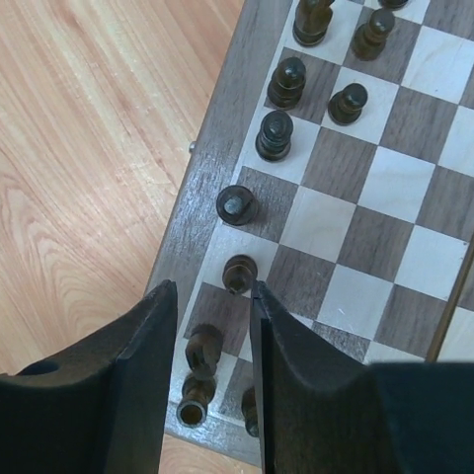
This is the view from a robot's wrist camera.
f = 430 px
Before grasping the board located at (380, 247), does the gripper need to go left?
no

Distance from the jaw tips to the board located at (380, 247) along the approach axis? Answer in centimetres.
~4.9 cm

